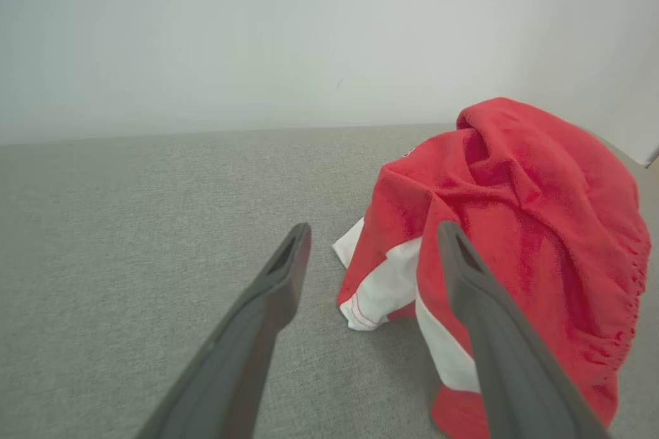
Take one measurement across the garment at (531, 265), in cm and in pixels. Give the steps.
Real span ≈ 17.5 cm
Endpoints: (345, 276), (647, 259)
Apparent span = √((647 − 345)² + (276 − 259)²) = 302 px
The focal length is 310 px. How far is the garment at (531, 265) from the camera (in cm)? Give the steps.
Distance from the camera = focal length × real span / apparent span = 310 × 17.5 / 302 = 18.0 cm
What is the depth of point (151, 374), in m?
0.175
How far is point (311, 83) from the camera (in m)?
0.521
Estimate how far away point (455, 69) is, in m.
0.594
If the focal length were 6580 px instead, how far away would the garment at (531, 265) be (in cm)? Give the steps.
Distance from the camera = focal length × real span / apparent span = 6580 × 17.5 / 302 = 381.3 cm
